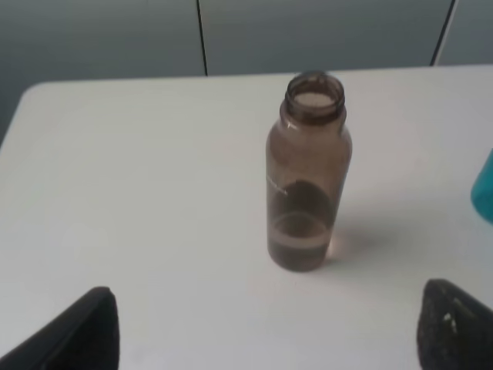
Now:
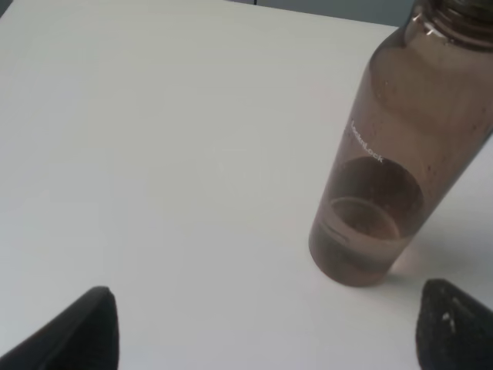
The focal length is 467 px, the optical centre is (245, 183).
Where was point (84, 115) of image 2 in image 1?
[92, 187]
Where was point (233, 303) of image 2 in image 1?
[223, 300]
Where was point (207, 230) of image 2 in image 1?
[197, 254]
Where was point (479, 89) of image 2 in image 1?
[325, 149]
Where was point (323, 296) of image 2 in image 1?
[284, 283]
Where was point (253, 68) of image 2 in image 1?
[210, 124]
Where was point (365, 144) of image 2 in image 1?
[276, 185]
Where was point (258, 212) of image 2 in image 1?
[231, 233]
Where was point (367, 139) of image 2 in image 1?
[277, 182]
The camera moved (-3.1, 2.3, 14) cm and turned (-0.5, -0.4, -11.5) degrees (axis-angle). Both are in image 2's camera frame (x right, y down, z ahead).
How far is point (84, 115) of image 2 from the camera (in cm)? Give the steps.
Same point in image 1: (92, 187)
Lens distortion: small
Corrected for the turn = (92, 187) rotated by (0.5, 0.4, 11.5) degrees = (98, 153)
Disparity in y = 153 - 115 = 38 px
Pixels from centre = 153 - 183 = -30 px
Depth = (focal length * move down - pixels from centre * move ahead) / disparity = (467 * 2.3 - (-30) * 14) / 38 = (1074.1 - (-420)) / 38 = 1494.1 / 38 = 39.3 cm
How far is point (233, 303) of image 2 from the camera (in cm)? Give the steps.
Same point in image 1: (223, 300)
Lens distortion: small
Corrected for the turn = (223, 300) rotated by (0.5, 0.4, 11.5) degrees = (204, 289)
Disparity in x = 204 - 233 = -29 px
Pixels from centre = 204 - 245 = -41 px
Depth = (focal length * move right - pixels from centre * move ahead) / disparity = (467 * (-3.1) - (-41) * 14) / (-29) = (-1447.7 - (-574)) / (-29) = -873.7 / (-29) = 30.1 cm
